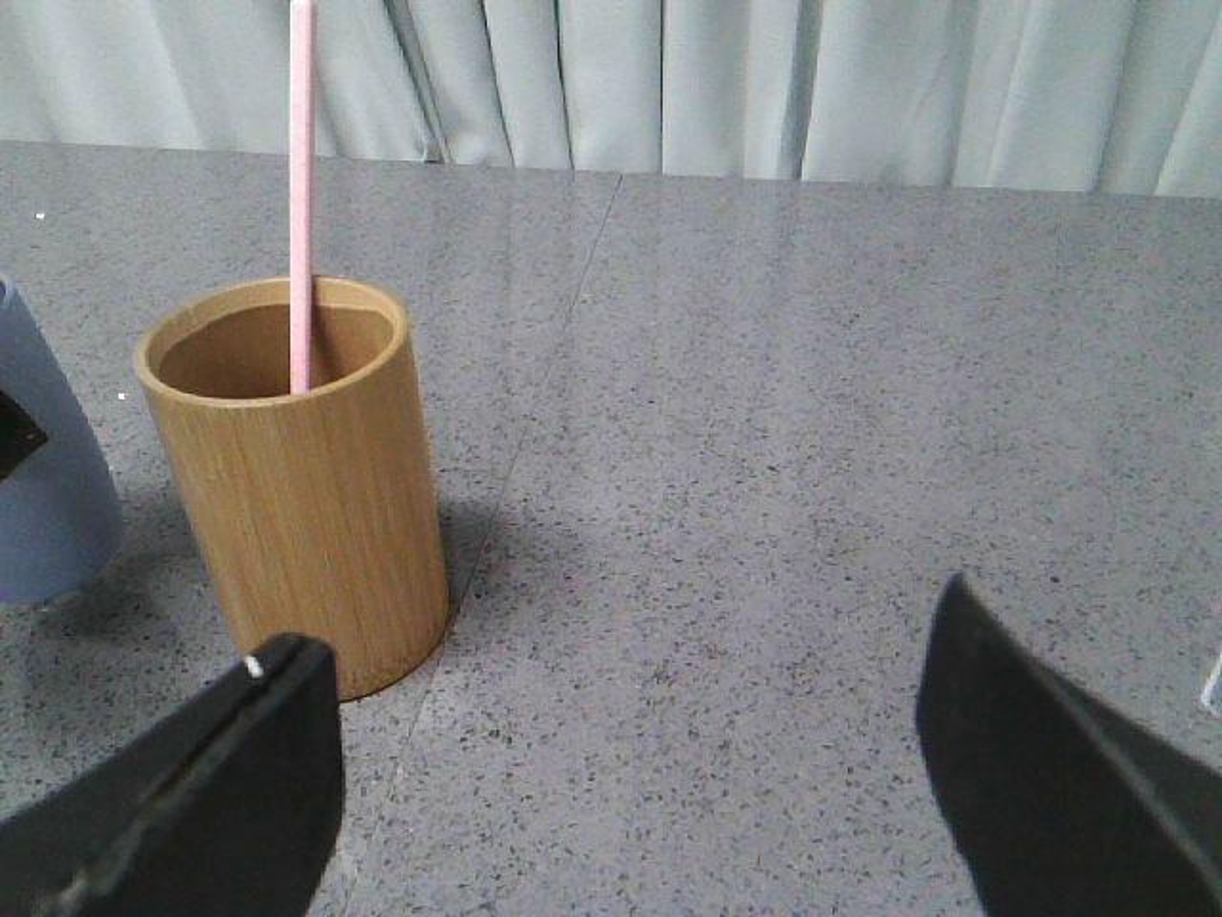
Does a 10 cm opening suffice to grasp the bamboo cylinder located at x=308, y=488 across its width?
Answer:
Yes.
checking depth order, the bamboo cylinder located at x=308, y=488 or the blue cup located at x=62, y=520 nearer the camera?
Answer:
The bamboo cylinder.
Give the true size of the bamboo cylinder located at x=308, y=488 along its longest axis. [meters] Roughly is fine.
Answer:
0.15 m.
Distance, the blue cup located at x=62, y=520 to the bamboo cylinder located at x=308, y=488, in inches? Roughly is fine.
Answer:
4 in.
